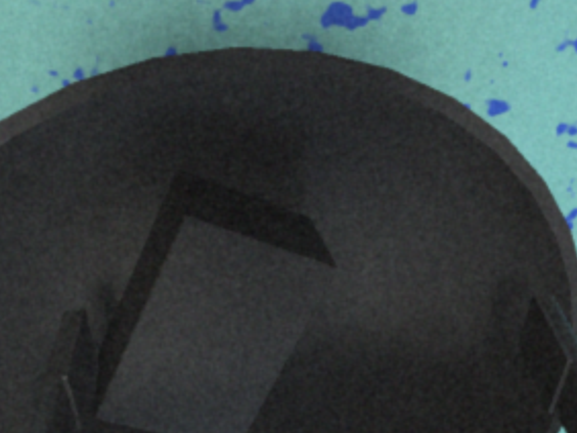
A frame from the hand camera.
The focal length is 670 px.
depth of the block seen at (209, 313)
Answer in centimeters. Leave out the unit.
12.9
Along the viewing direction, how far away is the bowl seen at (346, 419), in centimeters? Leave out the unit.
17.7
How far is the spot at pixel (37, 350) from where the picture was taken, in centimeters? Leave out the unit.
15.1
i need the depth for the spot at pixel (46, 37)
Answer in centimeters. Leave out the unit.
13.0
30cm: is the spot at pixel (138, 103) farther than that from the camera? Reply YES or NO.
NO.
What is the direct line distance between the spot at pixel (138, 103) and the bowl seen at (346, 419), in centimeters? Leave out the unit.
10.5
